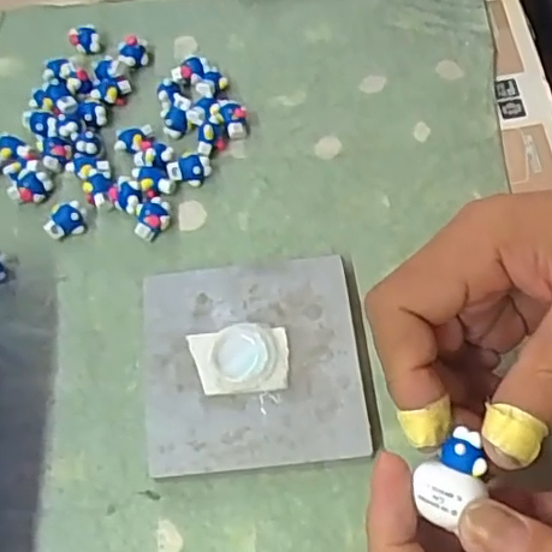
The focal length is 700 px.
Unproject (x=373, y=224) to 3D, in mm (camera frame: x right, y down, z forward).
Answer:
(50, -26, 358)

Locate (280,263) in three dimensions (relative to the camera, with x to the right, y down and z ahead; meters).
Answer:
(0.003, -0.006, 0.345)

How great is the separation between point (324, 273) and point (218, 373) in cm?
7.0

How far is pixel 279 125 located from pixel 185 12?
11.1 centimetres

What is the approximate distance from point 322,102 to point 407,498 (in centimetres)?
23.9

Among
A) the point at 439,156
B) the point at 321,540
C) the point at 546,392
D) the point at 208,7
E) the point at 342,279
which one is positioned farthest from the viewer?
the point at 208,7

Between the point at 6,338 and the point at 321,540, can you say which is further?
the point at 6,338

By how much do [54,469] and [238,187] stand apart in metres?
0.165

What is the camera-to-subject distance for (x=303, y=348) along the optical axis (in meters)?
0.320

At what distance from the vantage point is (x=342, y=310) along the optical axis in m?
0.327

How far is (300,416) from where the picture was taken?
1.003ft

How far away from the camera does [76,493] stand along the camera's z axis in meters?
0.311

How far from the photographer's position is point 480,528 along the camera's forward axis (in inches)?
8.46

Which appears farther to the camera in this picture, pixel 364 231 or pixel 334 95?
pixel 334 95

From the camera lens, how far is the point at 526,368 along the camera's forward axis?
8.92 inches

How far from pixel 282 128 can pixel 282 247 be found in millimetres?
74

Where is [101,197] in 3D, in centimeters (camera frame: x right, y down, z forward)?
(-8.9, -4.0, 37.0)

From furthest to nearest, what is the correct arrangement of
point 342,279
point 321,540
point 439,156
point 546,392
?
point 439,156 → point 342,279 → point 321,540 → point 546,392

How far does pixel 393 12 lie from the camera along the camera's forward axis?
415 millimetres

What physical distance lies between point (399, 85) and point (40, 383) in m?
0.246

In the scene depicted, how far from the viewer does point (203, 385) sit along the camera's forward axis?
1.034 feet

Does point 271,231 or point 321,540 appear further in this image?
point 271,231

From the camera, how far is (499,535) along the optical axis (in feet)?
0.697
